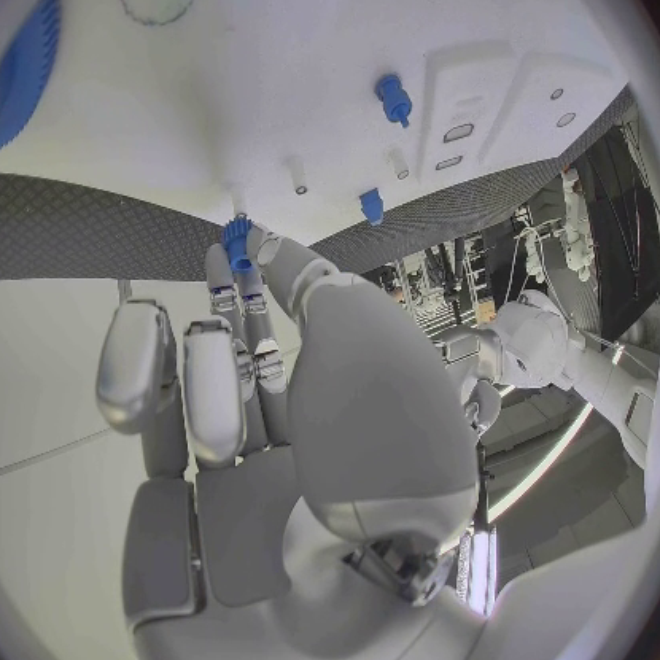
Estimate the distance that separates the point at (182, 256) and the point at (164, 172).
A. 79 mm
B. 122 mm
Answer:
B
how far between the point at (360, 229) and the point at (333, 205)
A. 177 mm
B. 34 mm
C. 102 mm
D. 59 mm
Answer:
C
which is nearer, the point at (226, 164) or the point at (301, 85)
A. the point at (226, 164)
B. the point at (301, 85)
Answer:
B
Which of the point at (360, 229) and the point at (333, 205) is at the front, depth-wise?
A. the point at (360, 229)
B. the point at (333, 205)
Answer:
B
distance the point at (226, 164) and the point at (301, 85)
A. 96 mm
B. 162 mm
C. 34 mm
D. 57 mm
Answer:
D
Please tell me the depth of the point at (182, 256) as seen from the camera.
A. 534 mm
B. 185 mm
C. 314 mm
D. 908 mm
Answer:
B
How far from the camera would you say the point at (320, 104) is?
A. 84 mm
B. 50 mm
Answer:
A
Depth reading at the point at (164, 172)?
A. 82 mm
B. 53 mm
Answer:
A
